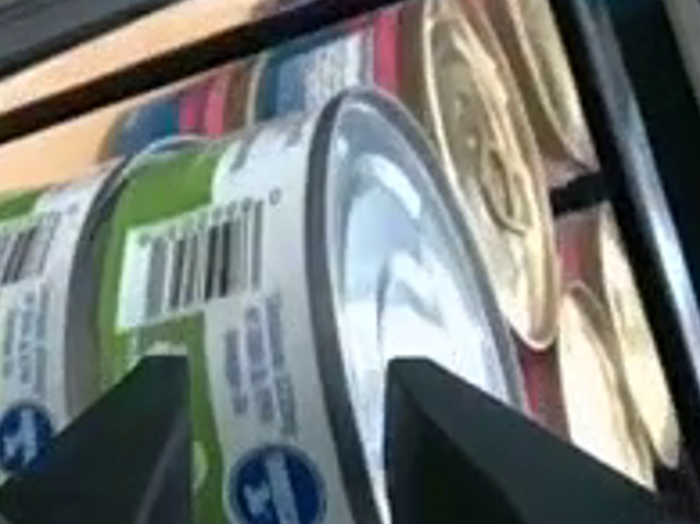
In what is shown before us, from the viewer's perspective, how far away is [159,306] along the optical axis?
13.7 cm

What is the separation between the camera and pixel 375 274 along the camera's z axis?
14.1 cm

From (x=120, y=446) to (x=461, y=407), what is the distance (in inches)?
1.05

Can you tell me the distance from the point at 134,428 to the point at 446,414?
0.024 meters

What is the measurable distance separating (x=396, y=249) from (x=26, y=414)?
0.050 meters

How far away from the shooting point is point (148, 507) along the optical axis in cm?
7.3

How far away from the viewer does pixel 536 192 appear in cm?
30.2

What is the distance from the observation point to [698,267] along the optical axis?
0.887m

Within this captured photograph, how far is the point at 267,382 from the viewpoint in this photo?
0.417ft

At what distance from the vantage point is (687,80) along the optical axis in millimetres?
856

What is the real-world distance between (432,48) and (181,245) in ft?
0.411

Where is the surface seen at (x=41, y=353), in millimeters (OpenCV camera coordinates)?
(-38, 11, 141)

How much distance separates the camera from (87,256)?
14.5 centimetres

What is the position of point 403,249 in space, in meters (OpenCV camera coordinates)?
(0.006, -0.002, 0.152)

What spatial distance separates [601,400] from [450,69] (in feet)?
0.343

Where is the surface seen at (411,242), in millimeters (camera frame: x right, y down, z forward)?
(7, -3, 156)

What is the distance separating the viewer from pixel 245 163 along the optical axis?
14.5 cm

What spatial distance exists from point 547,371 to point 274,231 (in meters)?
0.156
